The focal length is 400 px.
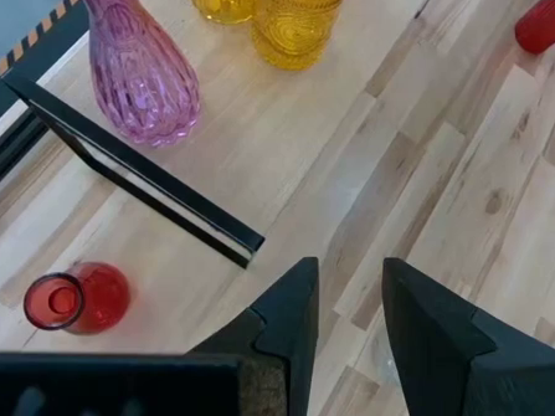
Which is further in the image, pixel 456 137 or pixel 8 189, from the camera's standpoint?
pixel 456 137

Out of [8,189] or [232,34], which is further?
[8,189]

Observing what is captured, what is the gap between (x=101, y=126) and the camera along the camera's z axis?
0.296 m

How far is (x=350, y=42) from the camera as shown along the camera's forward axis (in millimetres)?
345

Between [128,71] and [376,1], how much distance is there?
0.236 metres

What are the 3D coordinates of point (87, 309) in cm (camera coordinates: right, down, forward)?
(-15.5, 8.4, 34.7)

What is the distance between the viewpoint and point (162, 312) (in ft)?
1.396

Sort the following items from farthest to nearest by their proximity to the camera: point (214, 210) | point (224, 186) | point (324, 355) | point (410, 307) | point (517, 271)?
point (517, 271) > point (324, 355) > point (224, 186) > point (214, 210) > point (410, 307)

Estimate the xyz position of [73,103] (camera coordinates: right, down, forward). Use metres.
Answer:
(-0.146, -0.075, 0.305)

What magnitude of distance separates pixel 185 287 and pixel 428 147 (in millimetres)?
334

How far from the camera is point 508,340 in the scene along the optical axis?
6.0 cm

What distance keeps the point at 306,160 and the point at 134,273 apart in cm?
22.8

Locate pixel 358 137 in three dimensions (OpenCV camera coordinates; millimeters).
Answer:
(100, -87, 486)

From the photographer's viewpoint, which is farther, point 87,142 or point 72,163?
point 72,163

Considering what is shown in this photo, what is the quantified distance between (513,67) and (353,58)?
0.332 m

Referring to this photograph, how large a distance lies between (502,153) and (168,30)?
0.425 metres

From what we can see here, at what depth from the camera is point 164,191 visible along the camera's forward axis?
276 millimetres

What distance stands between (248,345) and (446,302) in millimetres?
39

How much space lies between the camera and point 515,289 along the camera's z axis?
464 mm

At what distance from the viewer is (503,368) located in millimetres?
50

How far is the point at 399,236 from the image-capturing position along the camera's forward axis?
1.525 ft

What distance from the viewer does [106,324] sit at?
0.393 metres

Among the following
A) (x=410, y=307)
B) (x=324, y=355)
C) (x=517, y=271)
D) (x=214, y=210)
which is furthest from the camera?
(x=517, y=271)
